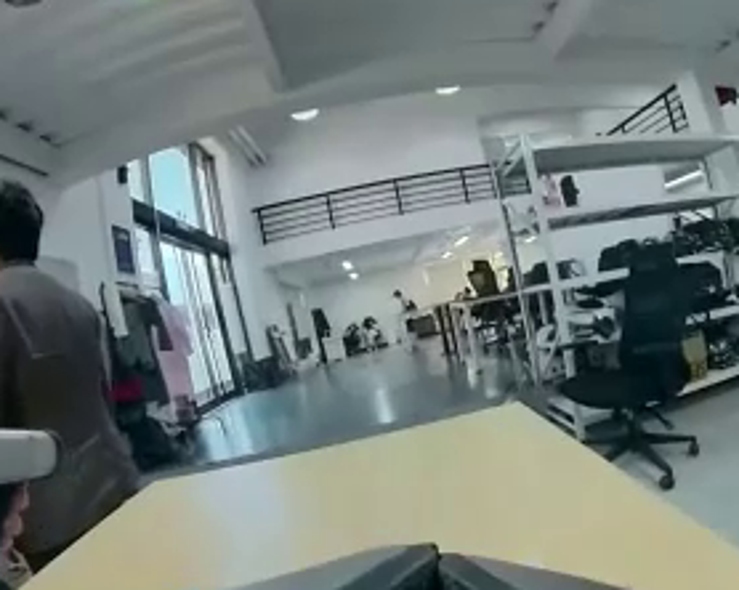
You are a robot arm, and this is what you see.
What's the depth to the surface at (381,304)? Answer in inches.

Roughly 196.1 inches.

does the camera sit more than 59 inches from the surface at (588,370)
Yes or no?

Yes.

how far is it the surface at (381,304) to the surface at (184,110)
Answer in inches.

Roughly 120.5 inches.

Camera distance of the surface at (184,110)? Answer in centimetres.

Roughly 264.4 centimetres.

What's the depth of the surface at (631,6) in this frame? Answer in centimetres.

Roughly 215.3 centimetres.

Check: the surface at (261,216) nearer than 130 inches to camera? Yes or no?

No.

